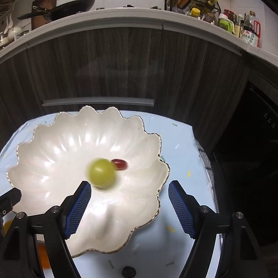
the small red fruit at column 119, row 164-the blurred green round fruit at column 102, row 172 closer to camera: The blurred green round fruit
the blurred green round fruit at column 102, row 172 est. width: 4.5 cm
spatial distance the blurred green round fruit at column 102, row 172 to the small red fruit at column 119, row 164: 5.0 cm
